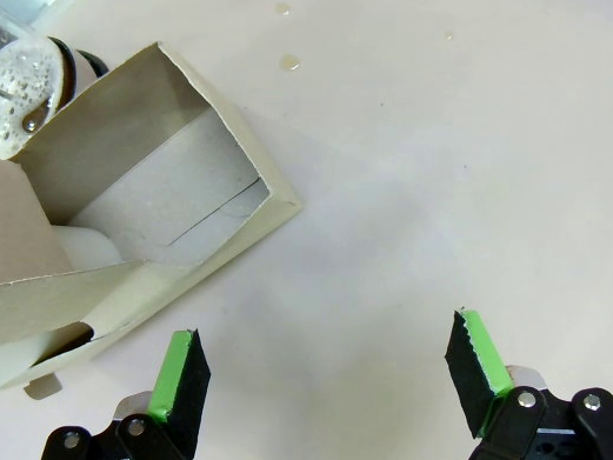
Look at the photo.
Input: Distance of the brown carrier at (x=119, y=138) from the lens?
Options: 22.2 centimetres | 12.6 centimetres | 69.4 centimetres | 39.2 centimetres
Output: 22.2 centimetres
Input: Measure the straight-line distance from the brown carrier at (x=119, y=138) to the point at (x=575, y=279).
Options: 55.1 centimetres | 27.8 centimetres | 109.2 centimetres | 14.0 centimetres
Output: 27.8 centimetres
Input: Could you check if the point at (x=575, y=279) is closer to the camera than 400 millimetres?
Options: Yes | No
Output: Yes
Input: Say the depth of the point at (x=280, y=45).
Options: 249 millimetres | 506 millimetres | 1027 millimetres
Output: 249 millimetres
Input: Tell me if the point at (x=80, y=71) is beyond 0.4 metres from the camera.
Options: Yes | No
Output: No
